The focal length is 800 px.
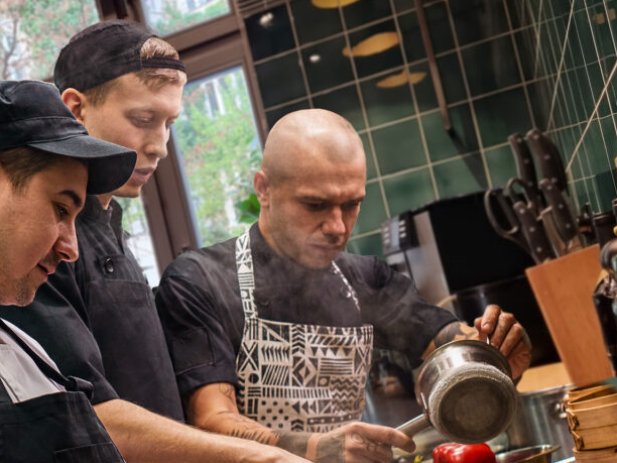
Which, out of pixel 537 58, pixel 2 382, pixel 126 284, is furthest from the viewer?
pixel 537 58

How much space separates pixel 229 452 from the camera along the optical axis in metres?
0.67

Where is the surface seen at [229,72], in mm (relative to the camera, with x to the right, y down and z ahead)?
(-78, -157, 794)

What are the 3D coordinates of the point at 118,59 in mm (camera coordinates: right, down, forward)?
(-180, -164, 755)

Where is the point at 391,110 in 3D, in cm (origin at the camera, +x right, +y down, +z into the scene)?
(8, -12, 80)

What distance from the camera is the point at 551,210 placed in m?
1.13

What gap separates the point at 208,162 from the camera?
0.79 metres

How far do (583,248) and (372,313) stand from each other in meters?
0.44

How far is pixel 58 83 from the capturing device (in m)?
0.77

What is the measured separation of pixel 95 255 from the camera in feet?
2.33

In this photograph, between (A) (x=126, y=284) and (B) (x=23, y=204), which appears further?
(A) (x=126, y=284)

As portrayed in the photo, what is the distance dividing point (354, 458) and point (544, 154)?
0.49 metres

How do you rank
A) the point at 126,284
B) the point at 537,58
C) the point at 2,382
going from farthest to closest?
the point at 537,58 → the point at 126,284 → the point at 2,382

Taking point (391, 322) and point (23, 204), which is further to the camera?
point (391, 322)

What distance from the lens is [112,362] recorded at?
2.21ft

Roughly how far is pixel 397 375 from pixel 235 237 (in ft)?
0.65

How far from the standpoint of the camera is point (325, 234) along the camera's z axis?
29.3 inches

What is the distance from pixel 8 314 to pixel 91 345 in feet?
0.24

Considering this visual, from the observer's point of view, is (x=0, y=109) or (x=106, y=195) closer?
(x=0, y=109)

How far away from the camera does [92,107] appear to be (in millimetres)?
743

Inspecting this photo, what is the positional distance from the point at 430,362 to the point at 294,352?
119mm

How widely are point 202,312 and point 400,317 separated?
7.5 inches

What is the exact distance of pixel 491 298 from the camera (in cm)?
88
